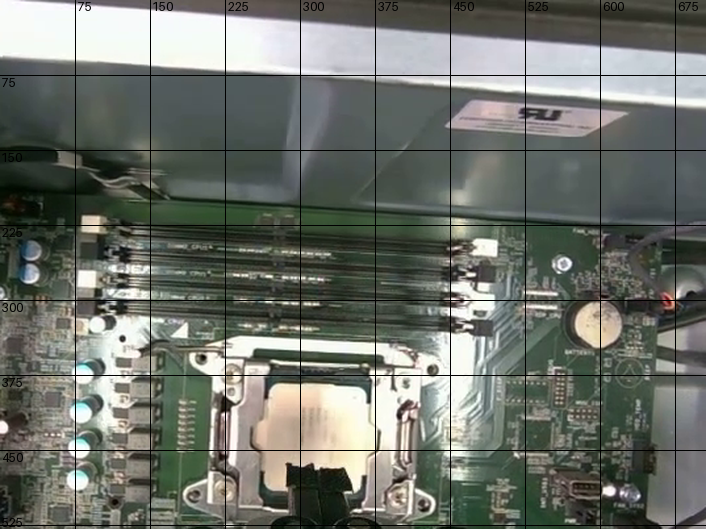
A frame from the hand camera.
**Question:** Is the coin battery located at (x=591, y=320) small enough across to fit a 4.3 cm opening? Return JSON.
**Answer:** {"estimate": true}

